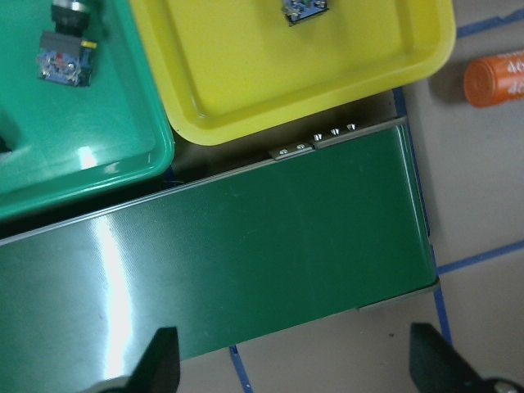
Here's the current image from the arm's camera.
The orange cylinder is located 29.9cm from the end effector's fingertips.
